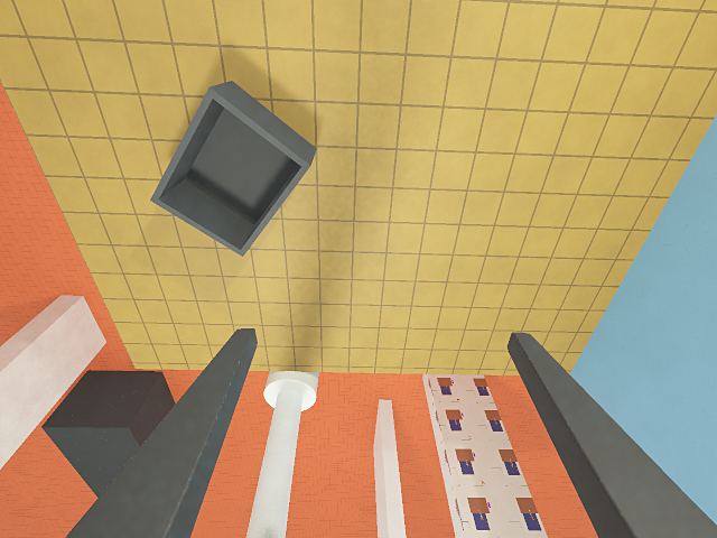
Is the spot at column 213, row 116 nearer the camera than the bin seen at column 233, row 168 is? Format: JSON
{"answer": true}
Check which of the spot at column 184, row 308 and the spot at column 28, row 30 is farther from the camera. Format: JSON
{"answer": "spot at column 184, row 308"}
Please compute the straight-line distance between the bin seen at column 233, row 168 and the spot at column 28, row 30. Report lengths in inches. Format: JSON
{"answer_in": 8.3}
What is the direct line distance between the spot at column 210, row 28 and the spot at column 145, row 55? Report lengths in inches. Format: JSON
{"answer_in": 2.8}
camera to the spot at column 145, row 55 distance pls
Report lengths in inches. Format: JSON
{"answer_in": 13.0}
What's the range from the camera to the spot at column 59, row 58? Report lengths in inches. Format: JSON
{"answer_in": 13.0}
